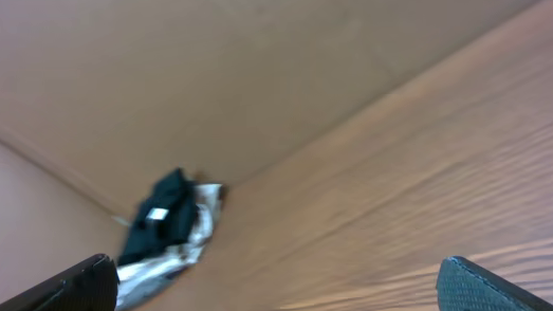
Compare point <472, 63> with point <37, 235>: which one is closer to the camera? Reply in plain English.
Answer:
Of point <472, 63> and point <37, 235>, the shallower in depth is point <472, 63>.
For this image, determine the depth of point <17, 21>. Roughly is fine. Reply in plain English.
Answer:
From the viewpoint of this photo, point <17, 21> is 68 cm away.
Is point <13, 256> or is point <410, 3> the farther one from the camera? Reply in plain English.
Answer:
Of point <13, 256> and point <410, 3>, the one farther from the camera is point <13, 256>.
What's the camera depth reading for point <420, 150>? Roughly is fine. Reply in plain English.
Answer:
Point <420, 150> sits 43 cm from the camera.
Is point <195, 122> nearer than 30 cm to the camera or not? Write 1 for yes and 0 for no.
Answer:
0
what is distance between point <195, 122> and point <410, 3>
Roughly is fine. Reply in plain English.
Answer:
The actual distance between point <195, 122> and point <410, 3> is close to 48 cm.
How far off is point <420, 150> from point <472, 63>? Roughly is fine. Reply in plain English.
Answer:
The straight-line distance between point <472, 63> and point <420, 150> is 17 cm.
